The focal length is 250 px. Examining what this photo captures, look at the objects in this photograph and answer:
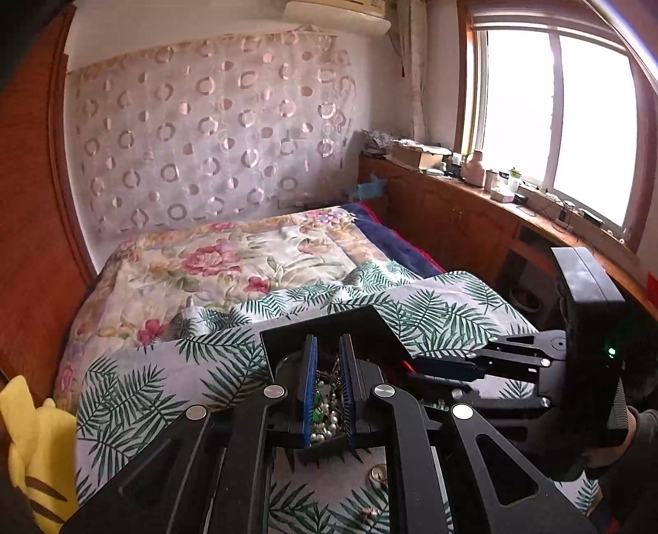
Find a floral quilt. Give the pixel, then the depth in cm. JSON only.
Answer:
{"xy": [213, 263], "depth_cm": 96.8}

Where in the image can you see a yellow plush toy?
[32, 451]

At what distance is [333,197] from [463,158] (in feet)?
3.829

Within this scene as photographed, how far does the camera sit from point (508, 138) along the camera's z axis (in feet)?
4.167

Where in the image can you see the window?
(522, 109)

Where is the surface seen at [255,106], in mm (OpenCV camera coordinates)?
(-541, -1282, 1497)

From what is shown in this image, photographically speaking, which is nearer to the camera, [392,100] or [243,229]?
[243,229]

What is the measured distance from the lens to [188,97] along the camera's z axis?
1236mm

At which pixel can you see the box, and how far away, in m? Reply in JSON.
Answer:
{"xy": [329, 328], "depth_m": 0.270}

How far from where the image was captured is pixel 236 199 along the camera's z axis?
6.067 feet

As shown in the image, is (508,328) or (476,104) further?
(476,104)

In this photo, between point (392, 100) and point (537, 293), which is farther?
point (392, 100)

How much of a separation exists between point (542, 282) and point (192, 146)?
2585mm

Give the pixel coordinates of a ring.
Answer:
[378, 472]

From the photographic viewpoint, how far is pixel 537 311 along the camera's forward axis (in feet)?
3.871

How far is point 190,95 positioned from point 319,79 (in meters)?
0.994

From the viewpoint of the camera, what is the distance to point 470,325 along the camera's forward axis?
0.333 m

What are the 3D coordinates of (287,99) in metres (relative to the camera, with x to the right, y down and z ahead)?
(-0.315, -1.371, 1.553)

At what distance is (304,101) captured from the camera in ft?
5.269

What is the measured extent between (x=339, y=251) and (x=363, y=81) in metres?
1.704

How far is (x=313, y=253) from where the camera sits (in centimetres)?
105.5

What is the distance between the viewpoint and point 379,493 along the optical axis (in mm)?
160
